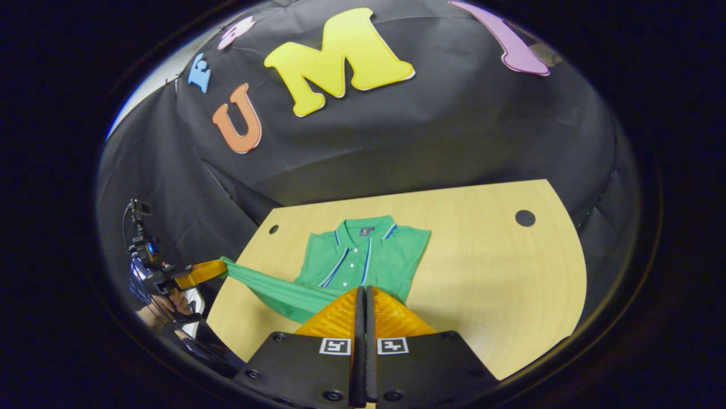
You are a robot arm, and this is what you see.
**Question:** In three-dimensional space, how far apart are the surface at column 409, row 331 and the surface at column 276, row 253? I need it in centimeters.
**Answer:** From the surface at column 409, row 331 to the surface at column 276, row 253 it is 59.3 centimeters.

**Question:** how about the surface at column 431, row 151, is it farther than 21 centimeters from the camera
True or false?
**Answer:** true

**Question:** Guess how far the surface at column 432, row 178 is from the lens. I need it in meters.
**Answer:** Relative to the camera, the surface at column 432, row 178 sits at a depth of 0.488 meters.

